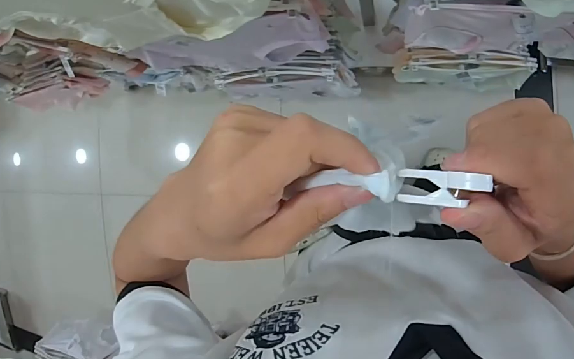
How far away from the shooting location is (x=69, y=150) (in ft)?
5.007

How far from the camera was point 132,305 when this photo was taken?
0.270 metres

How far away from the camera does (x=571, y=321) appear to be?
0.197 m

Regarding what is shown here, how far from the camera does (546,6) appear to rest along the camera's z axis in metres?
0.262

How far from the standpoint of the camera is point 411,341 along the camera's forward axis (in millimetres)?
205

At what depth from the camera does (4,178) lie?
1700mm

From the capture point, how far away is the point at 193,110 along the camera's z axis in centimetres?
155.7
